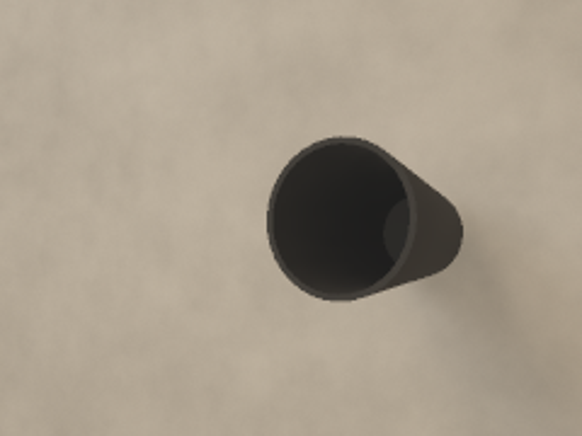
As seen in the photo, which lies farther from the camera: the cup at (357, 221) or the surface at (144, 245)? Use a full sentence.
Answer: Of the cup at (357, 221) and the surface at (144, 245), the more distant from the viewpoint is the surface at (144, 245).
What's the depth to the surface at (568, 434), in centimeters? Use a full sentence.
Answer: The distance from the camera to the surface at (568, 434) is 33.8 cm.
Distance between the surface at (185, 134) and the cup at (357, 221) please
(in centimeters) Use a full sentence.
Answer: The estimated distance from the cup at (357, 221) to the surface at (185, 134) is 15.5 cm.
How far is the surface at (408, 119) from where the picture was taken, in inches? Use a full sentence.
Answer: The surface at (408, 119) has a depth from the camera of 15.7 in.
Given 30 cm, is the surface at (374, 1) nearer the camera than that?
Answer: no
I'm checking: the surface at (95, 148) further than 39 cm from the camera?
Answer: yes
